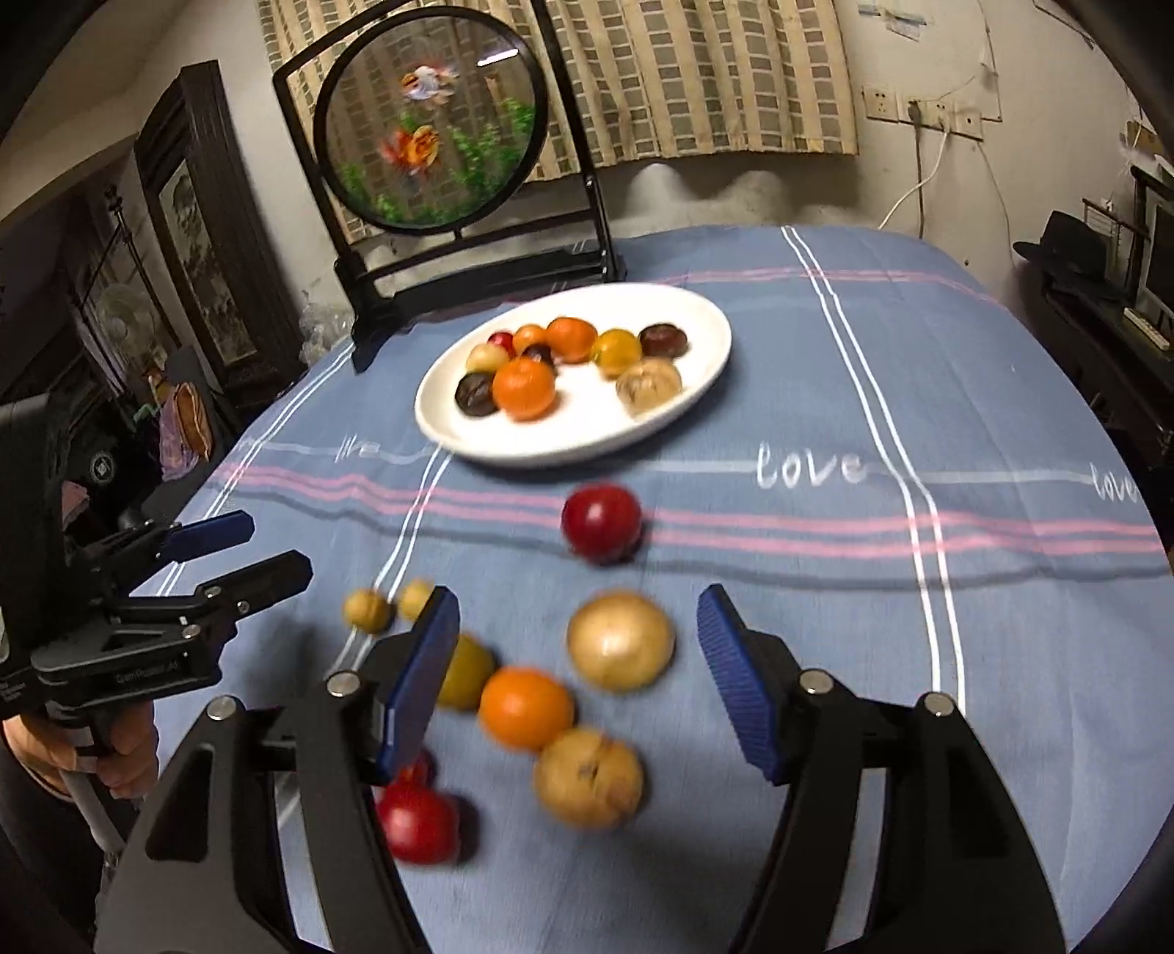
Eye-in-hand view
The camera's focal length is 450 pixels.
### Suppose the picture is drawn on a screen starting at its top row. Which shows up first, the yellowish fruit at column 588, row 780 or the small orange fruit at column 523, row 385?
the small orange fruit

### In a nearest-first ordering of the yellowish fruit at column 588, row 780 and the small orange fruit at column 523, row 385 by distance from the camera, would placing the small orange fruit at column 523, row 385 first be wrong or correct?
wrong

